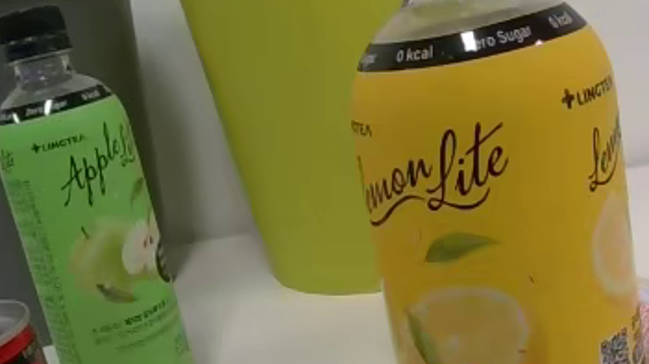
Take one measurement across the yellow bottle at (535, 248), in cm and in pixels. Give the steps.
True span ≈ 5.9 cm
Opposite edges: (381, 278), (630, 231)
Span in the image = sqrt((630 - 381)^2 + (278 - 231)^2) = 253 px
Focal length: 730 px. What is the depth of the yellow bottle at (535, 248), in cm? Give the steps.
Depth = focal length * true span / span in the image = 730 * 5.9 / 253 = 17.0 cm
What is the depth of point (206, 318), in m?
0.48
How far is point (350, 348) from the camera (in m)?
0.39
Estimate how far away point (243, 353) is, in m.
0.41
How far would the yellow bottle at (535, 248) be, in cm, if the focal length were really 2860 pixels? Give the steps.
Depth = focal length * true span / span in the image = 2860 * 5.9 / 253 = 66.7 cm
